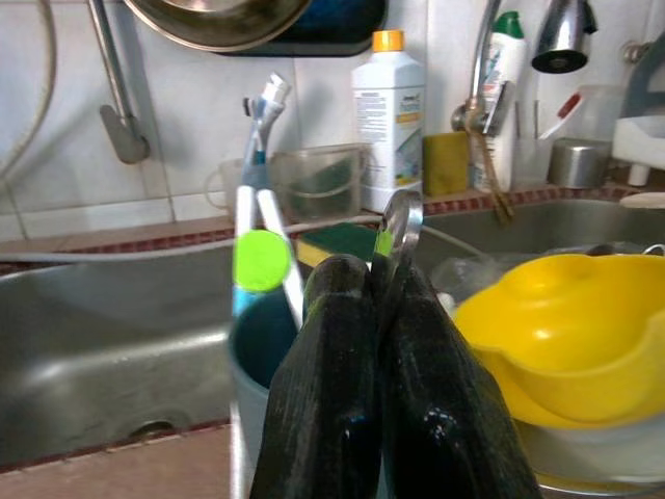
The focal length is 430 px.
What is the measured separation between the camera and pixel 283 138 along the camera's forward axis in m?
0.592

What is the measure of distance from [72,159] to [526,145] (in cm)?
63.4

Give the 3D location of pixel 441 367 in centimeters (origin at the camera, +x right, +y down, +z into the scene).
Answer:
(1.5, 1.8, 6.2)

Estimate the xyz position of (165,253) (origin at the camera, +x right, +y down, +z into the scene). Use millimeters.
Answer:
(-207, 6, 502)

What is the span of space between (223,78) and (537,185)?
0.496 metres

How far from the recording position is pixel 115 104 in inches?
19.60

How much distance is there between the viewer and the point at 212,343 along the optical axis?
0.562 m

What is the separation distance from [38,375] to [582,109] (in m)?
0.845

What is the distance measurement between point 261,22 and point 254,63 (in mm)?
73

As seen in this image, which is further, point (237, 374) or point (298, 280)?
point (298, 280)

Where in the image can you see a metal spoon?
[400,222]

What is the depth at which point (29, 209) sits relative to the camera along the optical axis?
0.541 metres

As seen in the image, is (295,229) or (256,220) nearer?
(256,220)

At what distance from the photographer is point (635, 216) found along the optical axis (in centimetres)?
59.0

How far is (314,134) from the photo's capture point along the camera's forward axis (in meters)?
0.601

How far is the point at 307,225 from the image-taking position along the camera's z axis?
525 mm

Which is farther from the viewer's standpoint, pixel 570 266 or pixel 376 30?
pixel 376 30

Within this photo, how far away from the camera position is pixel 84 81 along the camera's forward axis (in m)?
0.504
